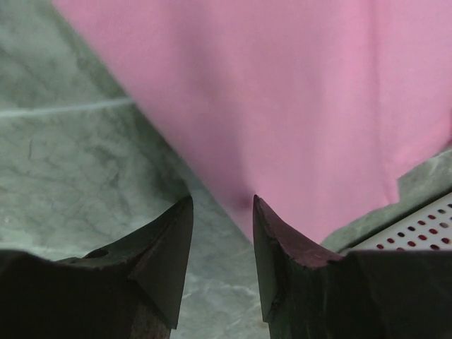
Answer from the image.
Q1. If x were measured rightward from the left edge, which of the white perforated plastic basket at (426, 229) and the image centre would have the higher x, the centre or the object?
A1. the object

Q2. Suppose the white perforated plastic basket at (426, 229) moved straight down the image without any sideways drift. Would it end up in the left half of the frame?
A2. no

